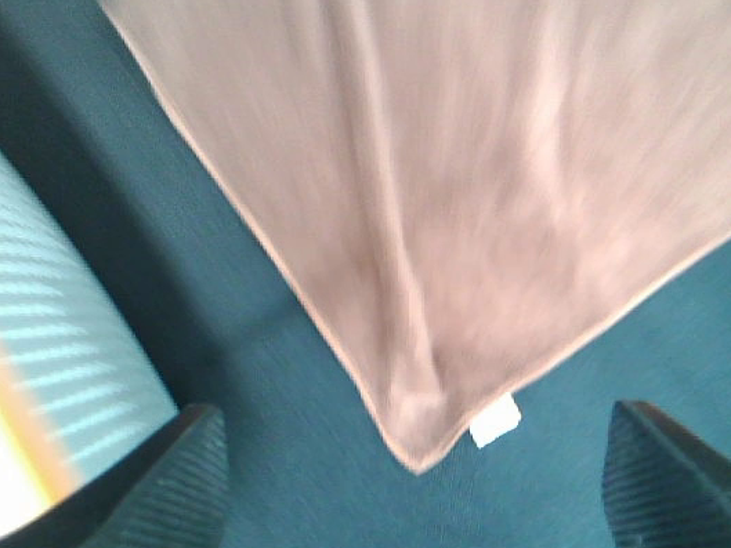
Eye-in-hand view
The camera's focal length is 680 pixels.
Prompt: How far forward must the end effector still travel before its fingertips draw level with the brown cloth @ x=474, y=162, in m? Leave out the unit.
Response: 0.299

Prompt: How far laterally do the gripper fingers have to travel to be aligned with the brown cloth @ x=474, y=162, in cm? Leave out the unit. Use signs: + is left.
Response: -4.0

